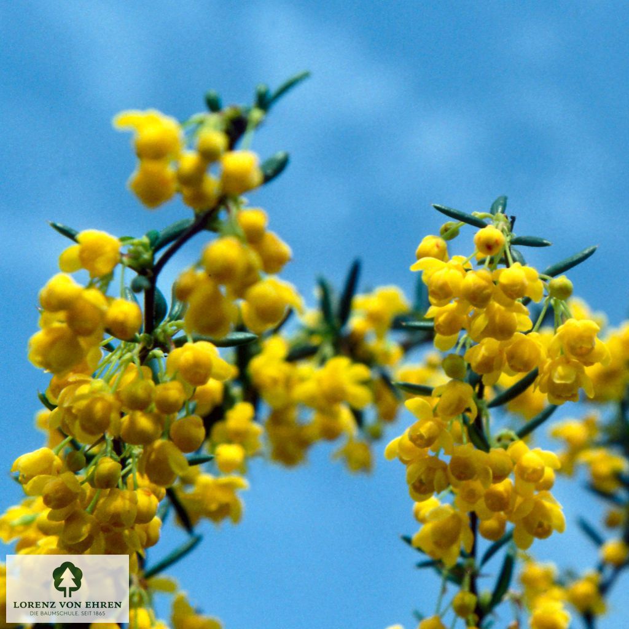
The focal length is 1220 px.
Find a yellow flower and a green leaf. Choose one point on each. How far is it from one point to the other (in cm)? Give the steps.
Yellow flower: at (152, 133), depth ≈ 20.9 cm
Green leaf: at (224, 341), depth ≈ 25.6 cm
Difference across the image ≈ 3.8 cm
Depth difference = 25.6 - 20.9 = 4.7 cm
Distance = √(difference across the image² + depth difference²) = √(3.8² + 4.7²) = 6.0 cm
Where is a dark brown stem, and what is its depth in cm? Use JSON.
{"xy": [163, 263], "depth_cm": 22.7}
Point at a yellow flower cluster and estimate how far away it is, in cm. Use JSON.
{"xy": [184, 162], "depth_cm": 20.5}
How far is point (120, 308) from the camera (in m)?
0.222
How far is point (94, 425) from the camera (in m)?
0.226
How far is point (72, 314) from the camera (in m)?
0.223
